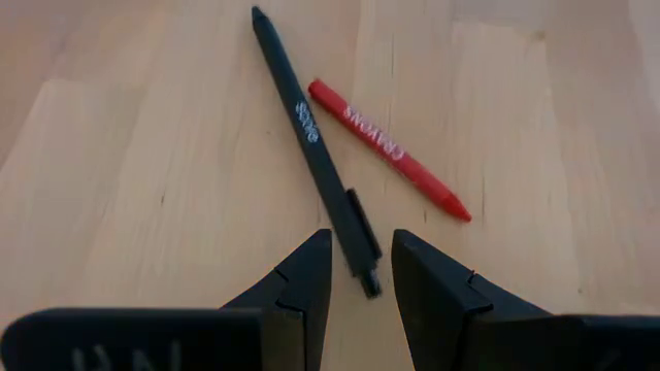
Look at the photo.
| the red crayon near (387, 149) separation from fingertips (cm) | 4.9 |
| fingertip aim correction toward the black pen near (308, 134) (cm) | left 2.0; up 2.9 |
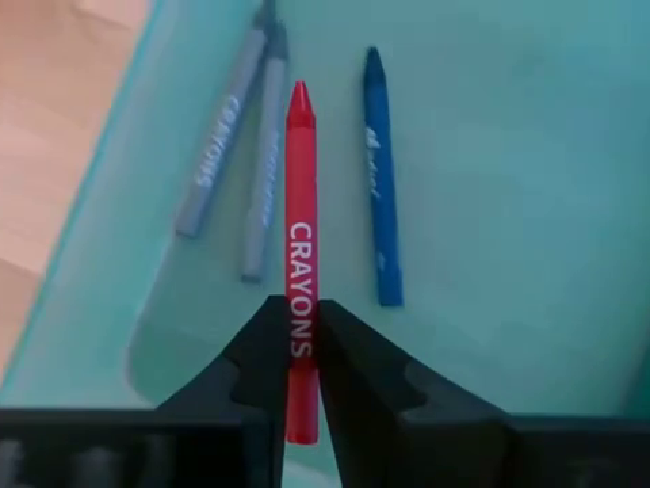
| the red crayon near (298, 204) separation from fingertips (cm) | 2.8 |
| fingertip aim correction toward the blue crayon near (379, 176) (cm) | right 3.0; up 2.3 |
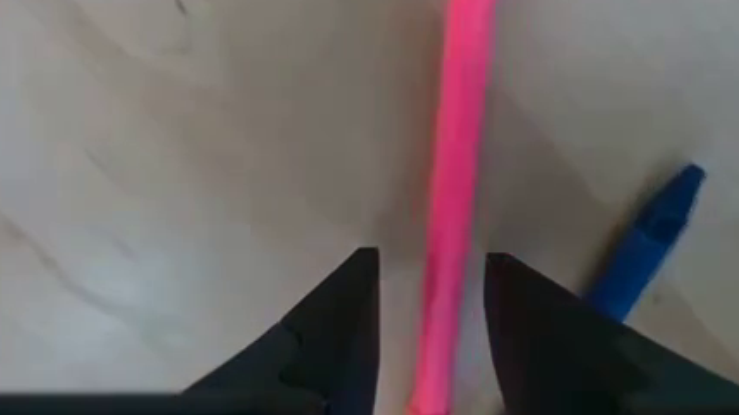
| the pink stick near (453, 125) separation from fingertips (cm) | 2.9 |
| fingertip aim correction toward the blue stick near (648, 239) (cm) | right 3.7; up 0.8 |
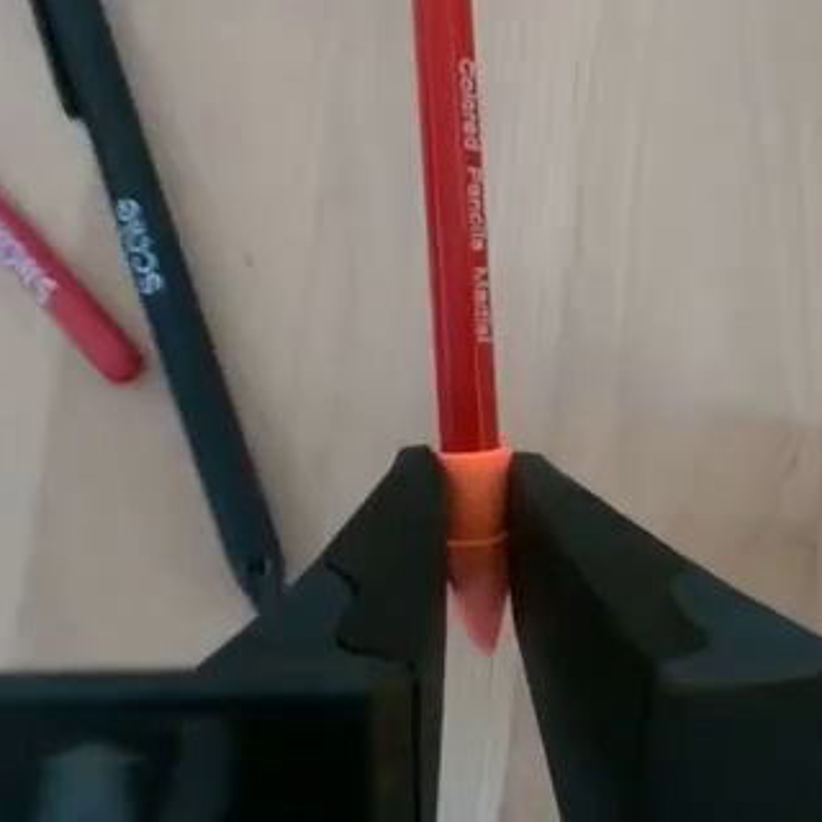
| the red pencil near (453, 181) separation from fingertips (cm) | 4.0 |
